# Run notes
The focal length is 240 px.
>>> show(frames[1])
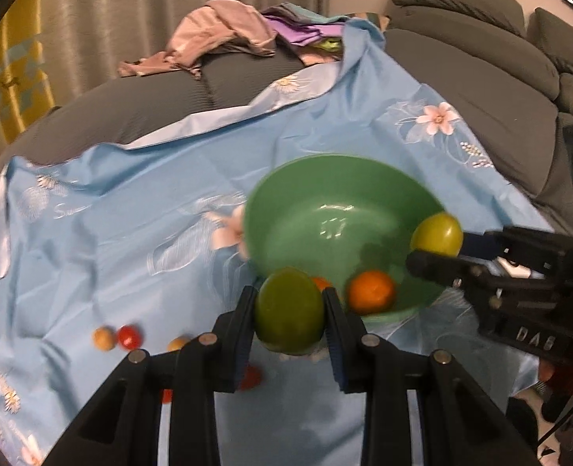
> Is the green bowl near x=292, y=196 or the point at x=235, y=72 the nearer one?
the green bowl near x=292, y=196
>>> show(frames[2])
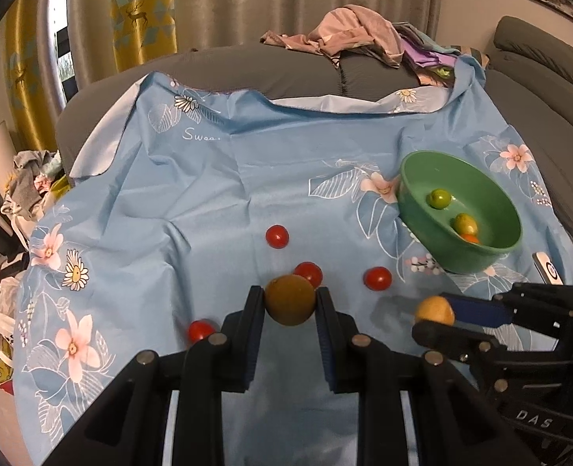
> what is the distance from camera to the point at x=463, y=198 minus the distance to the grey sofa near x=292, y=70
-0.160m
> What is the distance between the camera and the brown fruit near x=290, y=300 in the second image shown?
0.107m
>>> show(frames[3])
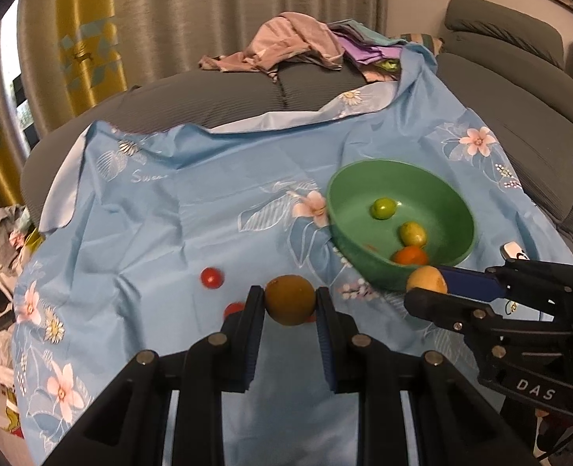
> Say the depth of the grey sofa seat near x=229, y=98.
0.510m
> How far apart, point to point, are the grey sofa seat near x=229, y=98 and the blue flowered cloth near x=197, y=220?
0.338m
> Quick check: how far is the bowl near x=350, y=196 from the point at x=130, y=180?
0.467m
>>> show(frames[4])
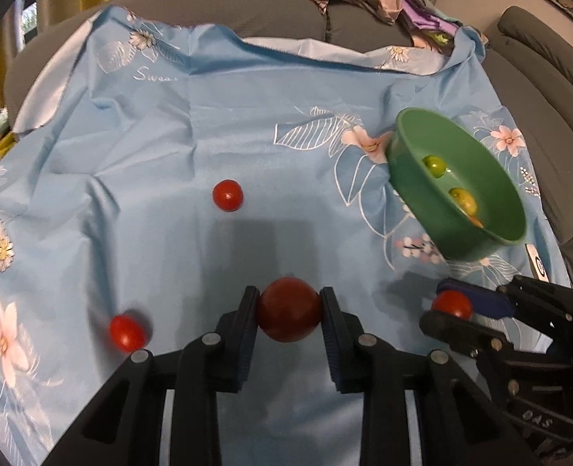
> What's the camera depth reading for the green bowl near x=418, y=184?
0.189m
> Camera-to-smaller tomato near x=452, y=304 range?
0.112m
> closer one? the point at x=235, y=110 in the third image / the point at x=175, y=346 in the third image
the point at x=175, y=346 in the third image
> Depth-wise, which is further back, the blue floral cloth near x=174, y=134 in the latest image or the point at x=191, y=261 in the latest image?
the blue floral cloth near x=174, y=134 in the latest image
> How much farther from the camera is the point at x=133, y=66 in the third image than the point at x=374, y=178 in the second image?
0.249m
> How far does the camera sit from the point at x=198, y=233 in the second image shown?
0.295m
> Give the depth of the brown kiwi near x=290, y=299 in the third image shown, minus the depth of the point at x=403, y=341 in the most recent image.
-0.057m
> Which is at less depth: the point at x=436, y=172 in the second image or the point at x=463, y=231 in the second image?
the point at x=463, y=231 in the second image
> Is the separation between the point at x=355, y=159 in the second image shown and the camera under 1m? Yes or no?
yes
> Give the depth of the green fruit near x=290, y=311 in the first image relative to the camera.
0.094m
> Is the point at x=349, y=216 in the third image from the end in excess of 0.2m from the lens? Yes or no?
yes
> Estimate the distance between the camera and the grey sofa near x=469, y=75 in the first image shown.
0.456m
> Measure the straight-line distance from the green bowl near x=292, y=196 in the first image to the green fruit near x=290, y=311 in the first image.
0.205m
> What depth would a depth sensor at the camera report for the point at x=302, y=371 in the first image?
0.171m
